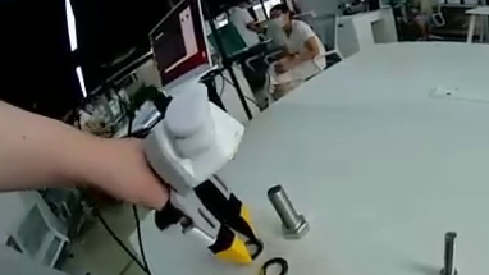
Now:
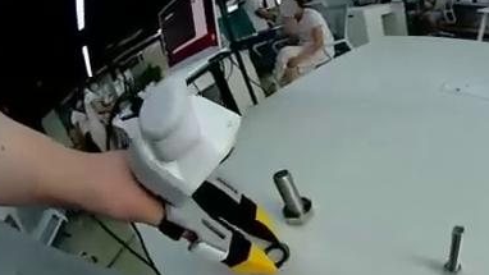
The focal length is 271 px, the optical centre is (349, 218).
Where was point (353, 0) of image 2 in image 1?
[342, 9]
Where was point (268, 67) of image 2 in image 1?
[260, 81]
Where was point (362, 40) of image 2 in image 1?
[353, 49]
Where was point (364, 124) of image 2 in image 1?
[356, 135]
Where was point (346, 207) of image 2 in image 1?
[341, 219]
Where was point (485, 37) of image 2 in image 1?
[475, 38]
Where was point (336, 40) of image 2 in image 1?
[326, 51]
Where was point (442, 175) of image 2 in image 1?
[435, 181]
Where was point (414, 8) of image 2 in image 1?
[400, 14]
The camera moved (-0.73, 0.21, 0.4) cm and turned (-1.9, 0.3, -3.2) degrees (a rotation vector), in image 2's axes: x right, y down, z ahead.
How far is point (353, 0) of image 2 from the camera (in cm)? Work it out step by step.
Same point in image 1: (342, 9)
Lens distortion: too large to triangulate
Estimated depth ≈ 385.5 cm
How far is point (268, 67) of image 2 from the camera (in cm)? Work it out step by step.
Same point in image 1: (260, 81)
Lens distortion: too large to triangulate
Estimated depth ≈ 284.7 cm
